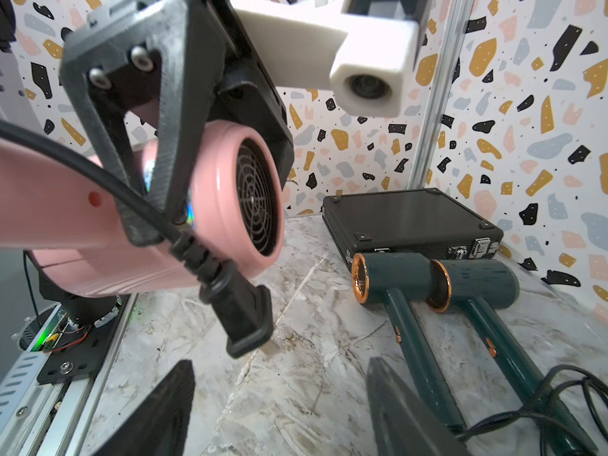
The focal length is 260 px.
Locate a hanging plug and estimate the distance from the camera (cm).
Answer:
(238, 312), 8.9 cm

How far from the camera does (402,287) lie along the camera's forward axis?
1.298 ft

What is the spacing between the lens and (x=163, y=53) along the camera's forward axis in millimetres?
81

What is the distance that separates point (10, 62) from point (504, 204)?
0.800 metres

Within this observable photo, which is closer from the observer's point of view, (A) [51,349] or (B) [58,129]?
(A) [51,349]

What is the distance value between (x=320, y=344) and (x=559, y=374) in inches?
11.79

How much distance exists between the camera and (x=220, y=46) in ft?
0.303

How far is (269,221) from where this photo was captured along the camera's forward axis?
0.140 metres

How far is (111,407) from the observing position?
0.280m

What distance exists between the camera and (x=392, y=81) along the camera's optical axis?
4.04 inches

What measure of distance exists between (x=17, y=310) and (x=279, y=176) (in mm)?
523

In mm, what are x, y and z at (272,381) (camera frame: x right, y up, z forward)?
(-41, -179, 318)

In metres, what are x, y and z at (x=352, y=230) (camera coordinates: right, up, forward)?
(0.088, -0.005, 0.494)

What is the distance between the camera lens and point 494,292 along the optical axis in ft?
1.287

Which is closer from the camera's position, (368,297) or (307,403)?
(307,403)

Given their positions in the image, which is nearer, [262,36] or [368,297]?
[262,36]

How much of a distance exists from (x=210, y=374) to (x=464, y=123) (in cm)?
72.1

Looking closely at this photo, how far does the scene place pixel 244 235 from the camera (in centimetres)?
9.6

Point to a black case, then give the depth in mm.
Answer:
(410,218), 538 mm

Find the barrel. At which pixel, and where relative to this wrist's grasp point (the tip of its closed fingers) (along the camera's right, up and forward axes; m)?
(222, 189), offset (-0.021, 0.063, -0.005)
